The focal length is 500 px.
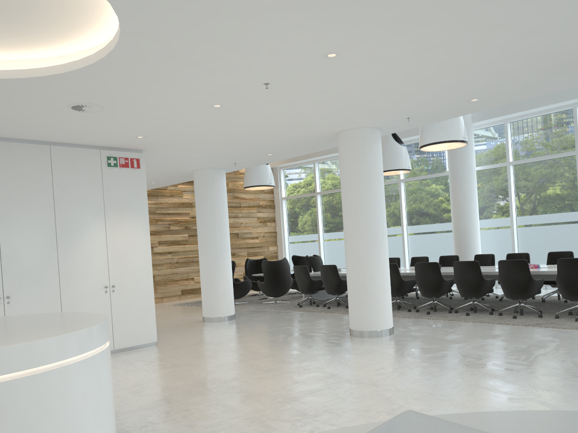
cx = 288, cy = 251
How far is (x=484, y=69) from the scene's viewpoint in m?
5.12

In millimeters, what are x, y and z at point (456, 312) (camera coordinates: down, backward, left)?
(1117, -9079, -3046)

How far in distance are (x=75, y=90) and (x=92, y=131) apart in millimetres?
1698

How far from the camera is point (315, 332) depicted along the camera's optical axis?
8148 millimetres

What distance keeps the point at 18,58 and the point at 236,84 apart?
2016 mm

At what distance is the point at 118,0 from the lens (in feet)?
10.7

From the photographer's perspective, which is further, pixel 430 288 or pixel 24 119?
pixel 430 288

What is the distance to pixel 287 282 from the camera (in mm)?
12514

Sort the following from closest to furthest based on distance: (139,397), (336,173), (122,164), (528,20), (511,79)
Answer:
1. (528,20)
2. (139,397)
3. (511,79)
4. (122,164)
5. (336,173)

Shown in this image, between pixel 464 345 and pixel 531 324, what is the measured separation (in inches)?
68.2

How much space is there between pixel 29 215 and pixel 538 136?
37.2ft

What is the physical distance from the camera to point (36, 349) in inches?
110

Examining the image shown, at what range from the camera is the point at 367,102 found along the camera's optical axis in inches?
238

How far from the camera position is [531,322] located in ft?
25.2

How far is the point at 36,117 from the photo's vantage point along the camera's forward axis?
5771mm

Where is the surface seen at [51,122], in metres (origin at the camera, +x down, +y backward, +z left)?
(-1.55, -6.00, 2.85)

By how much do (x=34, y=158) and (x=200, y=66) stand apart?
355cm

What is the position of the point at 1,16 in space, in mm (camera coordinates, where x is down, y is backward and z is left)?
(-1785, -3797, 2177)

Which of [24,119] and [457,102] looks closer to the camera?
[24,119]

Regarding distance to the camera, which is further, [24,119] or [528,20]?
[24,119]

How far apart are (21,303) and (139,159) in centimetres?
274

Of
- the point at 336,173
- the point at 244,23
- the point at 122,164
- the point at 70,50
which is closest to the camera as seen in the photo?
the point at 244,23

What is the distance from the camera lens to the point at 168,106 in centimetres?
569
